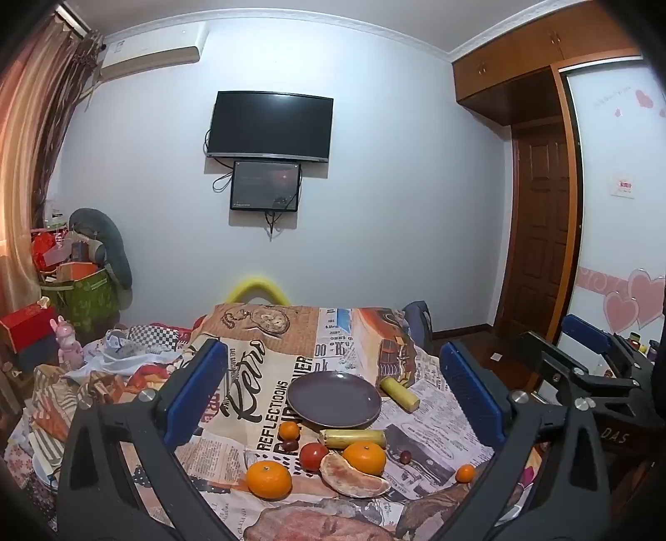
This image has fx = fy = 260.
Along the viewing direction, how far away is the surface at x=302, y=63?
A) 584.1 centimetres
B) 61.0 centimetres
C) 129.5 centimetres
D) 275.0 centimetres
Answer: C) 129.5 centimetres
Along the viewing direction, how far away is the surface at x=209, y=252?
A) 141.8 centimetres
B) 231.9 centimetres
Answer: A) 141.8 centimetres
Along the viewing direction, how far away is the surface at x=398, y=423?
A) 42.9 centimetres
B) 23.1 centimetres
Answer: A) 42.9 centimetres
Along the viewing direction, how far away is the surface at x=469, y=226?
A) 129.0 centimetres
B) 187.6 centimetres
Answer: B) 187.6 centimetres
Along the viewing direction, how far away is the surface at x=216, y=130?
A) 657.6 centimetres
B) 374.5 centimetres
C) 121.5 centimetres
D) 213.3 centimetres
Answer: C) 121.5 centimetres
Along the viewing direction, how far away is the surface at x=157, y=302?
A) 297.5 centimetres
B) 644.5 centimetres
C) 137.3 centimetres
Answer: C) 137.3 centimetres
